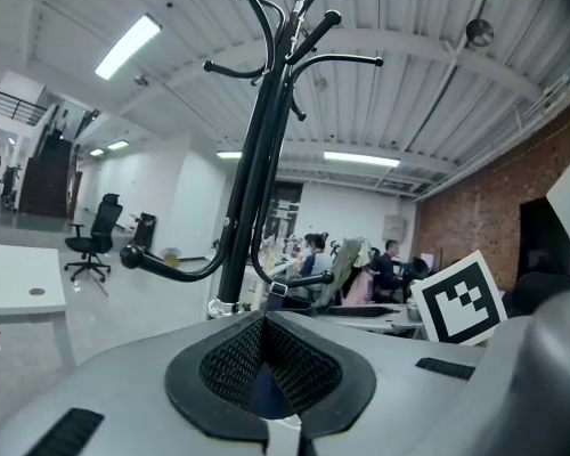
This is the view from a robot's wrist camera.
Of the coat rack at 253,165 and the surface at 382,206, the one in front from the camera's view is the coat rack at 253,165.
From where the picture was taken, the surface at 339,125 is about 2.47 m away.
In camera coordinates, the surface at 157,213 has a depth of 2.95 m.
